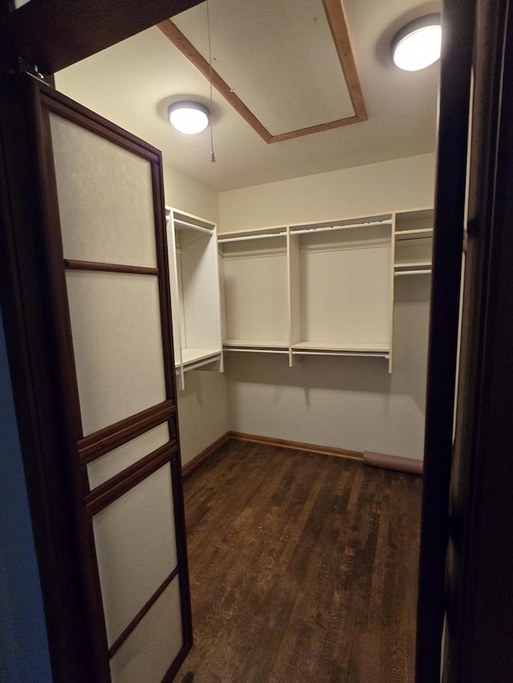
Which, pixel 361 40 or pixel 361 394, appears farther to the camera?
pixel 361 394

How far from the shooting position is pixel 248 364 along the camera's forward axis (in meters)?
3.50

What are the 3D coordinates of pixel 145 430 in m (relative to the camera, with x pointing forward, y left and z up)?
(1.17, 0.42, -0.33)

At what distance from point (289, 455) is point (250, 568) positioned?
142 cm

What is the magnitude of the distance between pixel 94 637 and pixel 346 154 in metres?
3.16

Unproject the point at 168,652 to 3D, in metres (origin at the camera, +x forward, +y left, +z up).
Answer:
(1.33, 0.38, -1.33)

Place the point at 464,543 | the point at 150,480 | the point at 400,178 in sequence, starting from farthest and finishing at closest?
the point at 400,178
the point at 150,480
the point at 464,543

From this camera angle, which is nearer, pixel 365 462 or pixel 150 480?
pixel 150 480

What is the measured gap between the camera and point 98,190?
996 mm

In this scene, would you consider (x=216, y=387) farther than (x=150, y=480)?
Yes

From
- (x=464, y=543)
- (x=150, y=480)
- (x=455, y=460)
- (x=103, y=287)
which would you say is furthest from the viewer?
(x=150, y=480)

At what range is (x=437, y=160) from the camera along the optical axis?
0.43 metres

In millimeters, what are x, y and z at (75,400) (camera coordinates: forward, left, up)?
(906, 525, -172)

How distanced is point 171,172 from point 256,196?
90 cm

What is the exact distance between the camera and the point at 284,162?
2637 mm

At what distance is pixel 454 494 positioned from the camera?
1.53 feet

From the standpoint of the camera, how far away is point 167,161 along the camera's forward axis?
8.26 ft

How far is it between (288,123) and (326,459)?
289cm

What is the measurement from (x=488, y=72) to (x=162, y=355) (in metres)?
1.19

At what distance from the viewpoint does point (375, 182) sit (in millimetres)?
2742

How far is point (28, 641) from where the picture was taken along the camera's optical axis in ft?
3.17

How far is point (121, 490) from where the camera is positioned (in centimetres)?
107

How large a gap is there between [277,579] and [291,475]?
3.62 ft
